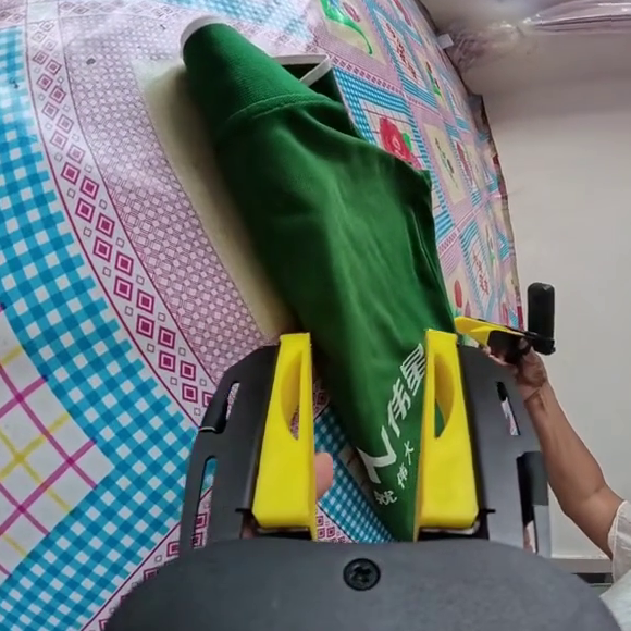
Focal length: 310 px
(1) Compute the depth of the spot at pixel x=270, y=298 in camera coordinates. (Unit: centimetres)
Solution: About 18.7 centimetres.
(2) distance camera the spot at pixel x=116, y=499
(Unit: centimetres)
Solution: About 10.3 centimetres.
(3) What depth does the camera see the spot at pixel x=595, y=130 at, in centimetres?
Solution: About 99.4 centimetres.
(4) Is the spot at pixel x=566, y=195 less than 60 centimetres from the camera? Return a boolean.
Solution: False
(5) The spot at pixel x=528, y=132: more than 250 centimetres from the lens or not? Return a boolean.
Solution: False
